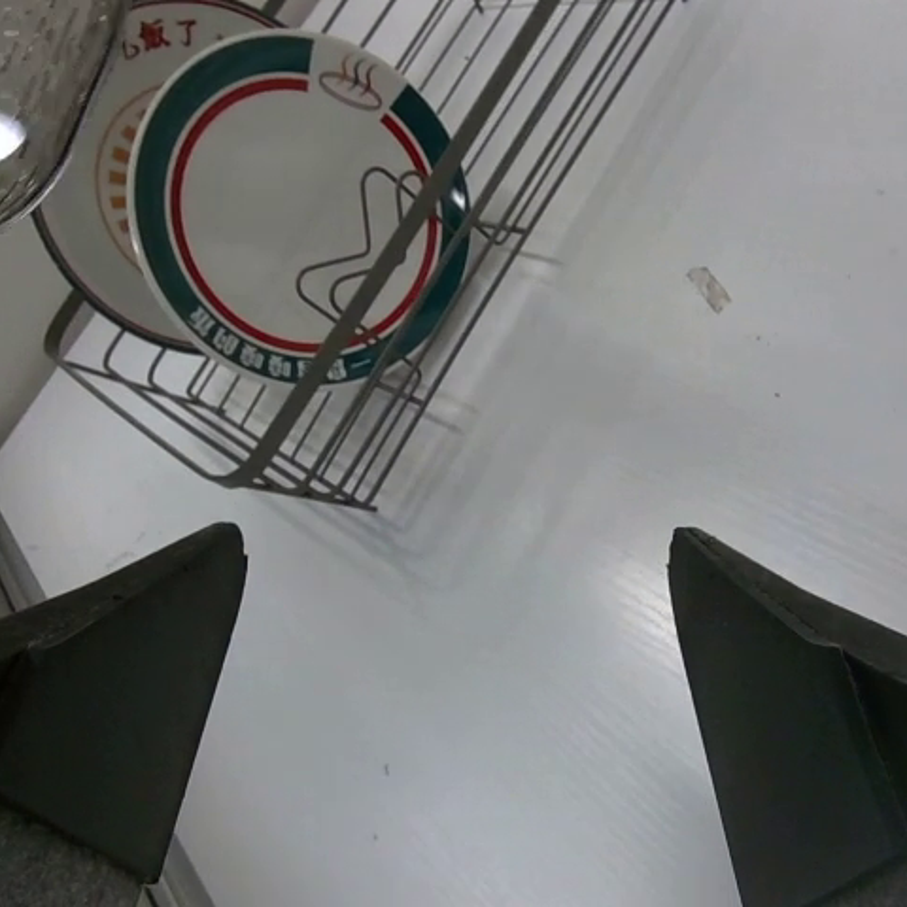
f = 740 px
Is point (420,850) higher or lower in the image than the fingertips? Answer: lower
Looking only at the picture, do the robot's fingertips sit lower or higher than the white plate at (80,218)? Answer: lower
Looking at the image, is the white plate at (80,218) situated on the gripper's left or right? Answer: left
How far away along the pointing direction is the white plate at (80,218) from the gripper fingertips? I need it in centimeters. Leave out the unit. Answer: 26.8
